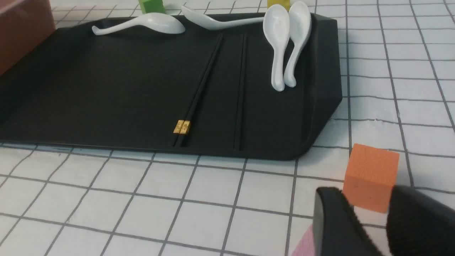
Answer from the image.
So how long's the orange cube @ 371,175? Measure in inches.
From one end to the other, the orange cube @ 371,175 is roughly 1.9 inches.

